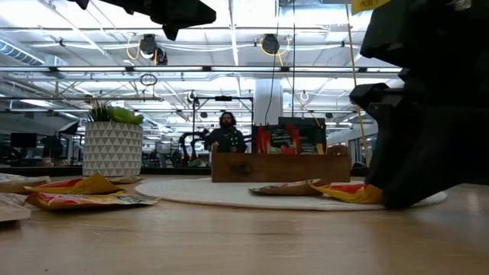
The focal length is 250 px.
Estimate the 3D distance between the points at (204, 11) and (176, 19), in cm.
5.3
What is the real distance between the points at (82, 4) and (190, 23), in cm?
16.5
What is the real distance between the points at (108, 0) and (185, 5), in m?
0.120
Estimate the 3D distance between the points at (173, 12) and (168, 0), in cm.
1.7
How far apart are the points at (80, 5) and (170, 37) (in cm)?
13.9
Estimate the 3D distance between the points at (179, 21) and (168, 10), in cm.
4.3
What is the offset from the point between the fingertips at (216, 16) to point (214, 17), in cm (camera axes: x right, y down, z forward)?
-0.3, 0.6, -0.6
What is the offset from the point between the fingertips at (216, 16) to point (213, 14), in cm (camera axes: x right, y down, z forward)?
-0.4, 0.1, -0.9
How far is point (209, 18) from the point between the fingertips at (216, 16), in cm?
1.3
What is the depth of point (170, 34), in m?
0.446
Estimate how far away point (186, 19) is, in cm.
40.1
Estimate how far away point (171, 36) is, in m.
0.451
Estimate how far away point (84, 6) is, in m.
0.388
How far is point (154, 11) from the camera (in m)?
0.389
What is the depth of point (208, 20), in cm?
39.9
